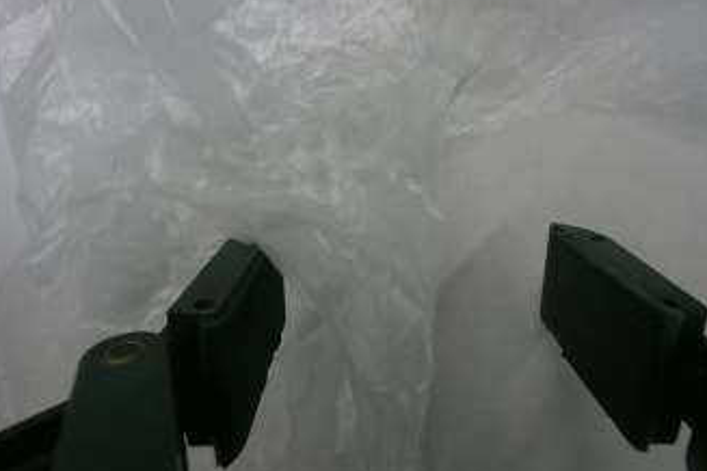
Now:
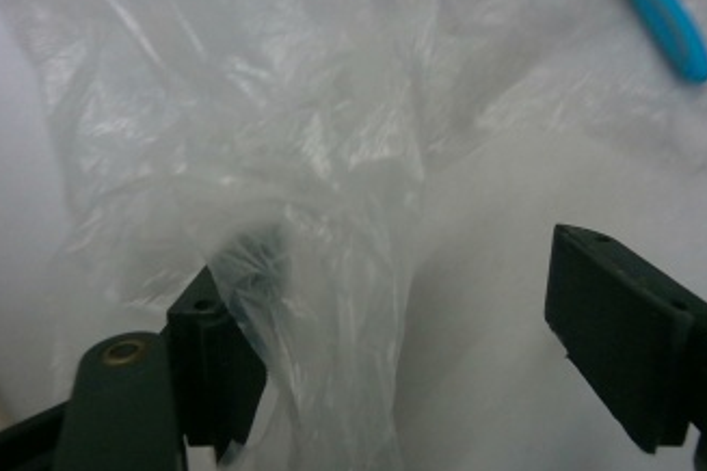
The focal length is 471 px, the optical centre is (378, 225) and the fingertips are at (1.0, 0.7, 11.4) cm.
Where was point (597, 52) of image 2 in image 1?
[665, 13]
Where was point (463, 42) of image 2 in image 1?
[491, 15]
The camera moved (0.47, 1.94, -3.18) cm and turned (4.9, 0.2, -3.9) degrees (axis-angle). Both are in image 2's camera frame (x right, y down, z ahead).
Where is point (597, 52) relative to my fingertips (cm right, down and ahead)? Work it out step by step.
Match in image 1: (665, 13)
Lens distortion: small
Corrected for the turn = (665, 13) rotated by (-4.9, -0.2, 3.9) degrees = (666, 79)
Disparity in x = 666 - 597 = 69 px
Pixels from centre = 666 - 378 = 288 px
Depth = (focal length * move right - pixels from centre * move ahead) / disparity = (471 * 0.47 - 288 * (-3.18)) / 69 = (221.37 - (-915.84)) / 69 = 1137.21 / 69 = 16.5 cm
Right of the camera = (x - centre x) * depth / focal length = (597 - 378) * 16.5 / 471 = 7.7 cm
Down from the camera = (y - centre y) * depth / focal length = (52 - 225) * 16.5 / 471 = -6.1 cm
From the fingertips = (right, down, depth) - fingertips = (7.7, -6.1, 16.5) - (1.0, 0.7, 11.4) = (6.7, -6.8, 5.1) cm
Is that point where the fingertips would close? no
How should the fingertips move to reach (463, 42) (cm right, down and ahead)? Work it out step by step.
Match in image 1: (491, 15)
Lens distortion: small
Corrected for the turn = (491, 15) rotated by (-4.9, -0.2, 3.9) degrees = (498, 69)
Disparity in x = 498 - 463 = 35 px
Pixels from centre = 498 - 378 = 120 px
Depth = (focal length * move right - pixels from centre * move ahead) / disparity = (471 * 0.47 - 120 * (-3.18)) / 35 = (221.37 - (-381.6)) / 35 = 602.97 / 35 = 17.2 cm
Right of the camera = (x - centre x) * depth / focal length = (463 - 378) * 17.2 / 471 = 3.1 cm
Down from the camera = (y - centre y) * depth / focal length = (42 - 225) * 17.2 / 471 = -6.7 cm
From the fingertips = (right, down, depth) - fingertips = (3.1, -6.7, 17.2) - (1.0, 0.7, 11.4) = (2.1, -7.4, 5.8) cm
Is that point where the fingertips would close? no
